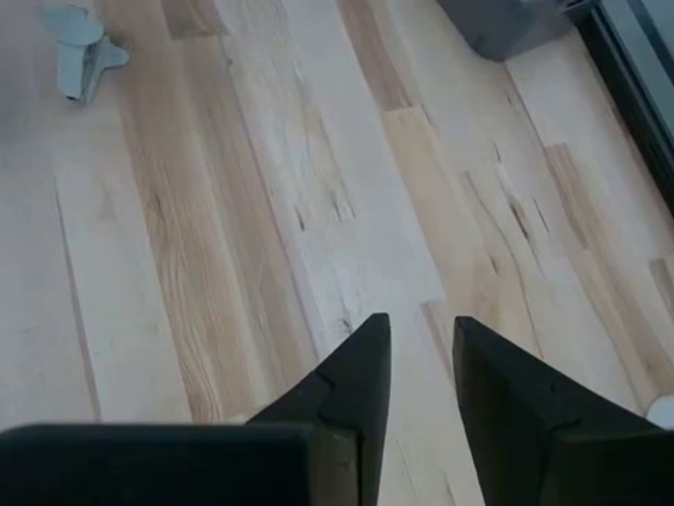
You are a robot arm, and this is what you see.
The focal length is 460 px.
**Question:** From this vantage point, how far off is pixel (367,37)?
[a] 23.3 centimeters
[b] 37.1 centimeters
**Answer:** [b] 37.1 centimeters

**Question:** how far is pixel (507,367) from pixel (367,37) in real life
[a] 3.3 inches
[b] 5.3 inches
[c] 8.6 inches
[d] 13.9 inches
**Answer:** [d] 13.9 inches

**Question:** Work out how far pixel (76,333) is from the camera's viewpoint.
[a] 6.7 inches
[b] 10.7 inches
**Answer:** [b] 10.7 inches

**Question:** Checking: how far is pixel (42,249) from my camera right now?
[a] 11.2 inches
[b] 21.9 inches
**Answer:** [a] 11.2 inches

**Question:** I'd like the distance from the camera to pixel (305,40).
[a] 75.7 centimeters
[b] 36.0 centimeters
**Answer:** [b] 36.0 centimeters

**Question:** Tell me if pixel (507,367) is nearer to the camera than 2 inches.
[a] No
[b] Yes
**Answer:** [a] No

